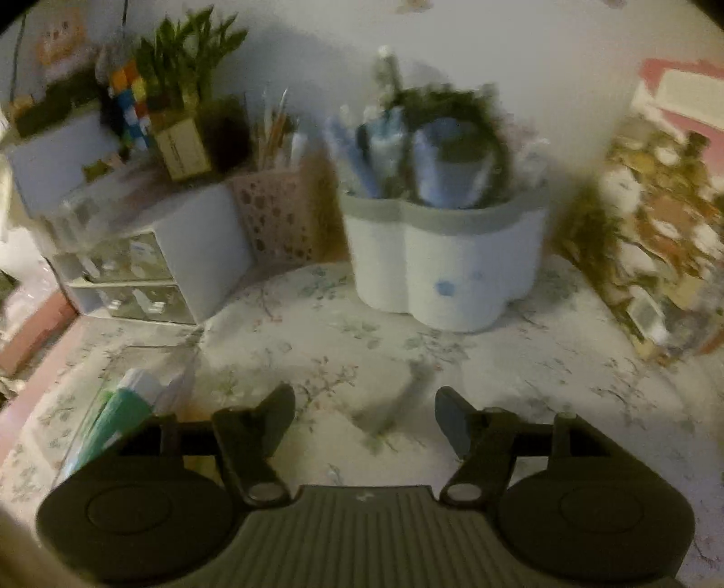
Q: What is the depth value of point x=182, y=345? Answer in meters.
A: 0.245 metres
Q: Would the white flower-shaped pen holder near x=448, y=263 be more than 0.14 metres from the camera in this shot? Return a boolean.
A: True
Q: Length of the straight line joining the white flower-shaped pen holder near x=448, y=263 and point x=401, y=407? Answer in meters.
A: 0.086 metres
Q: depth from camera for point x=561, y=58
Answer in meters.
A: 0.191 metres
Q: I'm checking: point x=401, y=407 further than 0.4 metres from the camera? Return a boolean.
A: False
